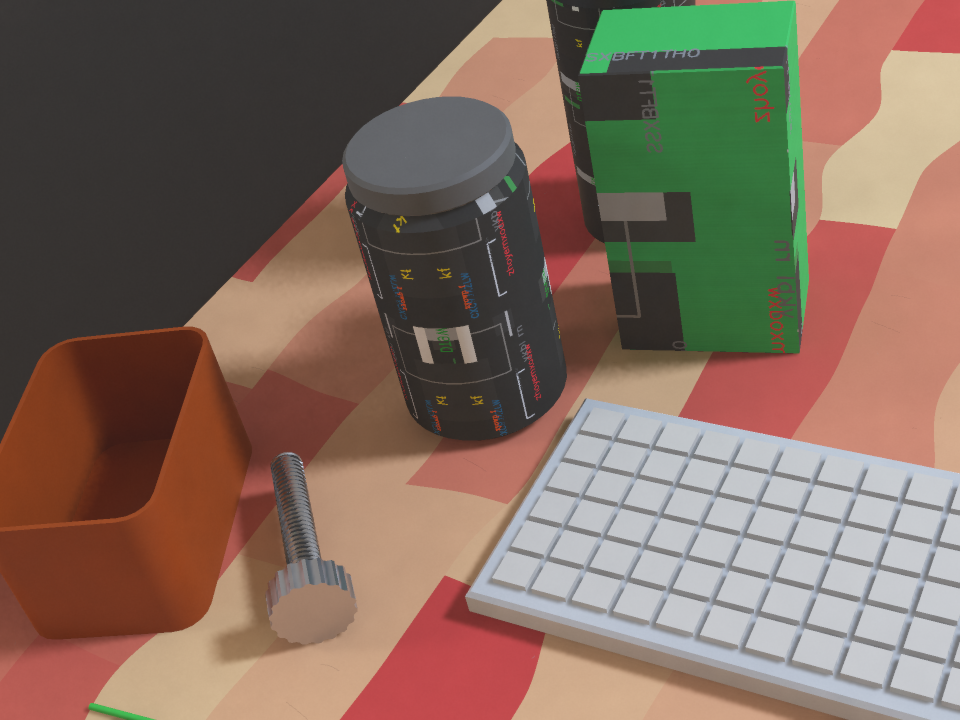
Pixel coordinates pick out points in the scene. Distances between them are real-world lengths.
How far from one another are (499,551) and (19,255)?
2.126 ft

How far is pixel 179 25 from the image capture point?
4.053 ft

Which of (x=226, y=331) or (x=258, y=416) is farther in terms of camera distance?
(x=226, y=331)

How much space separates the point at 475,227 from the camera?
0.621 meters

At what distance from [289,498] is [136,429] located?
0.410ft

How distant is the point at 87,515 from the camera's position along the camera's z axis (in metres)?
0.715

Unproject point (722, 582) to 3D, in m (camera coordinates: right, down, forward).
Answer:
(0.101, 0.093, 0.594)

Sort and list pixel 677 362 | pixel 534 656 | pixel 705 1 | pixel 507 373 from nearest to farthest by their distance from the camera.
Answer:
pixel 534 656 < pixel 507 373 < pixel 677 362 < pixel 705 1

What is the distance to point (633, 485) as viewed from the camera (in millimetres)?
645

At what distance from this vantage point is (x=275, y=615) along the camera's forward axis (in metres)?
0.611

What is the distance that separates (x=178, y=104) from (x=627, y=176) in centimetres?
69.2

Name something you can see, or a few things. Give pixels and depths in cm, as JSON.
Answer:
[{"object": "bin", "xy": [110, 468], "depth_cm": 73.9}, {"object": "box", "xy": [700, 174], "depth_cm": 65.3}]

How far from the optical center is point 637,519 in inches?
24.61

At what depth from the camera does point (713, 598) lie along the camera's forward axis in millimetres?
589

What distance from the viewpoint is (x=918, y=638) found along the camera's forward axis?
1.811 feet

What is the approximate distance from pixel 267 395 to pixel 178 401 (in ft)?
0.176

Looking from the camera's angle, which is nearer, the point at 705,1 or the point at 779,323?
the point at 779,323

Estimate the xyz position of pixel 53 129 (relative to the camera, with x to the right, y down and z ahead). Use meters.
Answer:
(-0.340, -0.184, 1.136)
